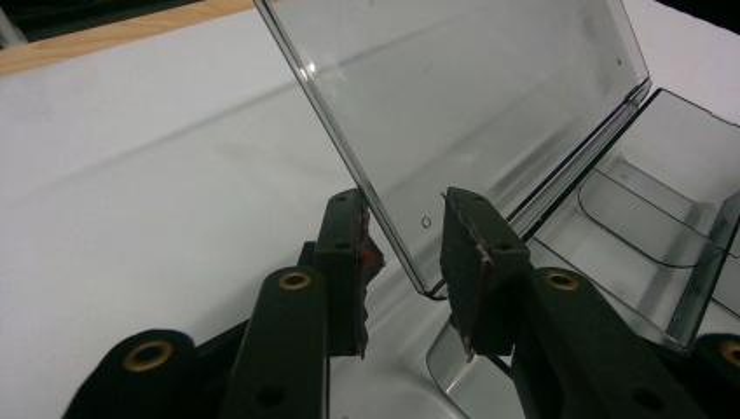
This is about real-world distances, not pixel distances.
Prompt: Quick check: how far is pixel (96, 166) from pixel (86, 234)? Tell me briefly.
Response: approx 0.039 m

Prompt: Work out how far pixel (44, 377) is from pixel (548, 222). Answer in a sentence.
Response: It comes to 0.205 m.

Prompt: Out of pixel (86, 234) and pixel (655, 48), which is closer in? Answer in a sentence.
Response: Pixel (86, 234) is the nearer one.

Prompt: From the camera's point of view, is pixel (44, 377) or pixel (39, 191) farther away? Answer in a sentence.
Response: Pixel (39, 191), it's more distant.

